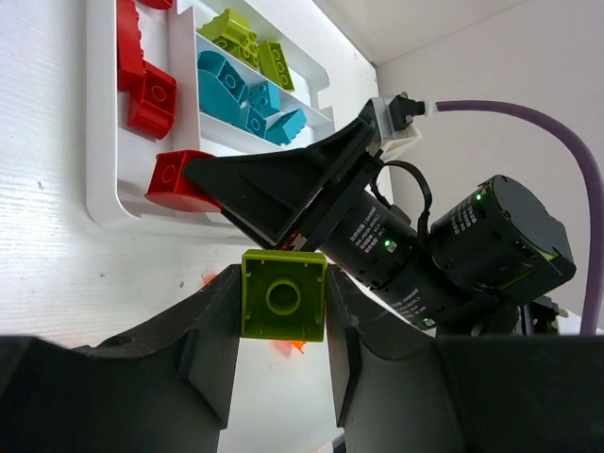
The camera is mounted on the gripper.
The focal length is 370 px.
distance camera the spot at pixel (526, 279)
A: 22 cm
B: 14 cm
A: 22 cm
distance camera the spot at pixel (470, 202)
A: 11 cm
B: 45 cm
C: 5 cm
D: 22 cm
D: 22 cm
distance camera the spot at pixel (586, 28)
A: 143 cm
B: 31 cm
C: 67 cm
C: 67 cm
